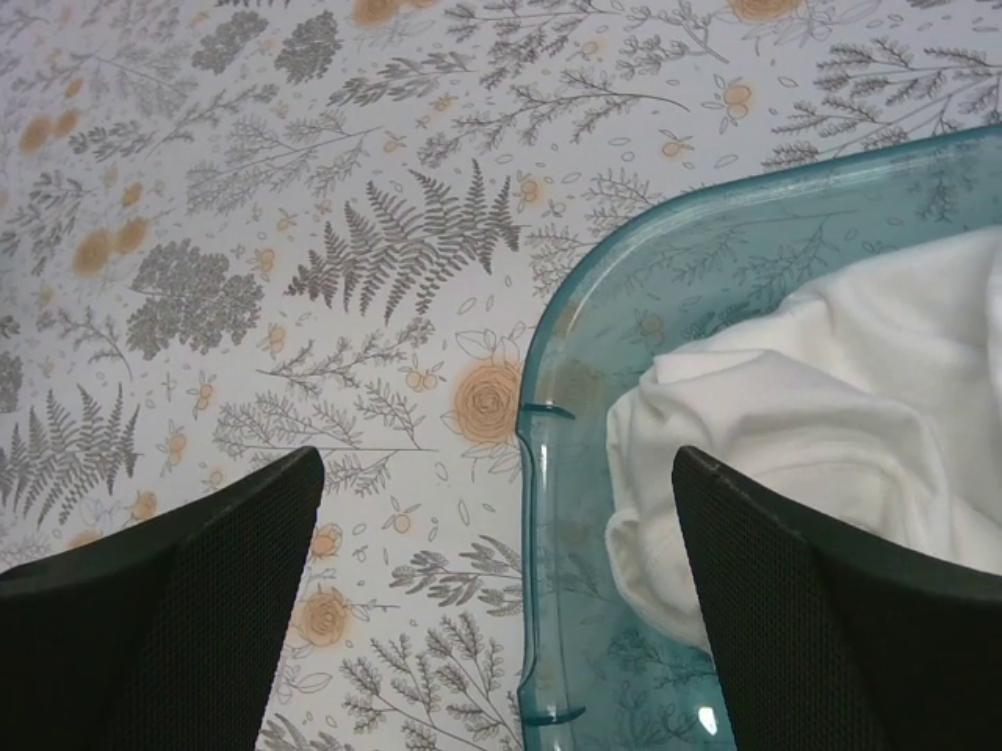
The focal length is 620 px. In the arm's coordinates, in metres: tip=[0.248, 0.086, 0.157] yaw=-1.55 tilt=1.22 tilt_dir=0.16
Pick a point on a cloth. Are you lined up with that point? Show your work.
Cloth: at (854, 399)
Going straight down, the gripper lands at: (615, 519)
Error right in the image ~ 0.092 m
Error up in the image ~ 0.028 m
Image right, in the arm's axes = (cos(yaw), sin(yaw)) = (cos(-1.55), sin(-1.55)) = (0.021, -1.000)
Image up, in the arm's axes = (-sin(yaw), cos(yaw)) = (1.000, 0.021)
Move = error right * image right + error up * image up = 0.092 * (0.021, -1.000) + 0.028 * (1.000, 0.021) = (0.030, -0.091) m
New position = tip + move = (0.248, 0.086) + (0.030, -0.091) = (0.278, -0.005) m
Distance to move = sqrt(0.030**2 + (-0.091)**2) = 0.096 m
Lined up (within 0.02 m)? 0.096 >= 0.02, so no
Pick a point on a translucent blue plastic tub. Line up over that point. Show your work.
Translucent blue plastic tub: at (711, 258)
Going straight down, the gripper lands at: (615, 519)
Error right in the image ~ 0.054 m
Error up in the image ~ 0.121 m
Image right, in the arm's axes = (cos(yaw), sin(yaw)) = (cos(-1.55), sin(-1.55)) = (0.021, -1.000)
Image up, in the arm's axes = (-sin(yaw), cos(yaw)) = (1.000, 0.021)
Move = error right * image right + error up * image up = 0.054 * (0.021, -1.000) + 0.121 * (1.000, 0.021) = (0.122, -0.051) m
New position = tip + move = (0.248, 0.086) + (0.122, -0.051) = (0.370, 0.035) m
Distance to move = sqrt(0.122**2 + (-0.051)**2) = 0.132 m
Already lined up (within 0.02 m)? 0.132 >= 0.02, so no
